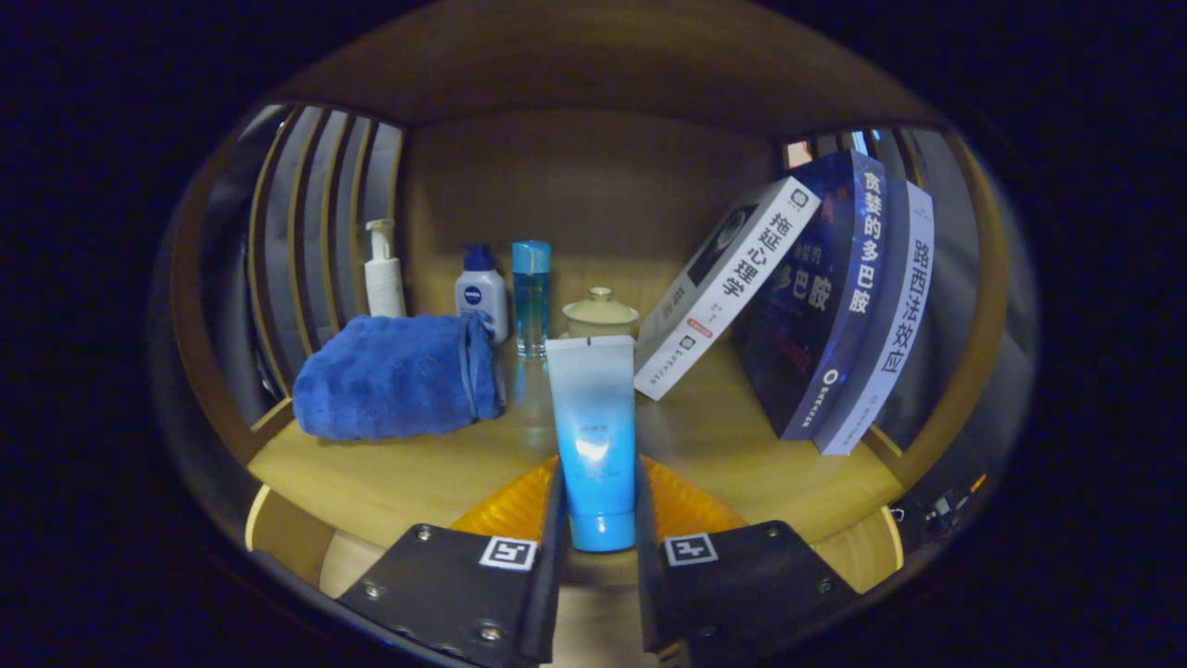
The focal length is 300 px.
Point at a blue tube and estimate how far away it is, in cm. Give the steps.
Position in the image: (593, 436)
Endpoints: (559, 445), (636, 443)
Apparent size = sqrt((636 - 559)**2 + (445 - 443)**2) = 77 px
Real size ~ 3.2 cm
Distance from the camera = focal length * real size / apparent size = 300 * 3.2 / 77 = 12.5 cm
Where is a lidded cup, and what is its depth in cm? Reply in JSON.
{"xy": [600, 315], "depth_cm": 30.3}
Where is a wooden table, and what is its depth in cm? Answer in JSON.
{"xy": [389, 473], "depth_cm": 15.1}
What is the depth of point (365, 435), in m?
0.16
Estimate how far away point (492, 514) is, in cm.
8.4
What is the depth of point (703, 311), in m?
0.23
